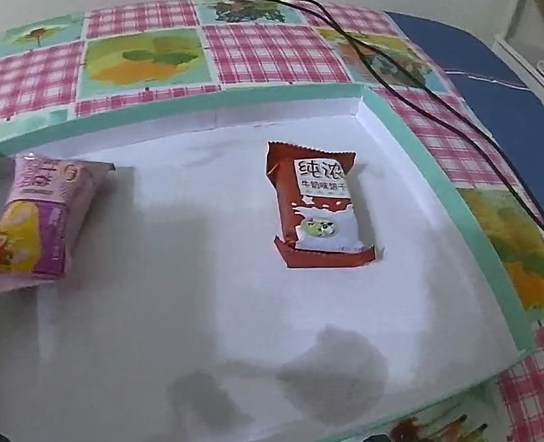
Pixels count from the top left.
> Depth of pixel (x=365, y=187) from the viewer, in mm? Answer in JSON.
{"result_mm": 282}
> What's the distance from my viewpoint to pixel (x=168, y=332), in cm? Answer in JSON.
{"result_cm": 19.6}
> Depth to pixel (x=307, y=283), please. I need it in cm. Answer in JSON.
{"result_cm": 22.6}
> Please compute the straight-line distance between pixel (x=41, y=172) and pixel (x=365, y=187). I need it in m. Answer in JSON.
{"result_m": 0.206}
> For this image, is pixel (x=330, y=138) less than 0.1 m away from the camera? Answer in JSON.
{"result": false}
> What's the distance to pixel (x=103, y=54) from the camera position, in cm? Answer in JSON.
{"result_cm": 36.2}
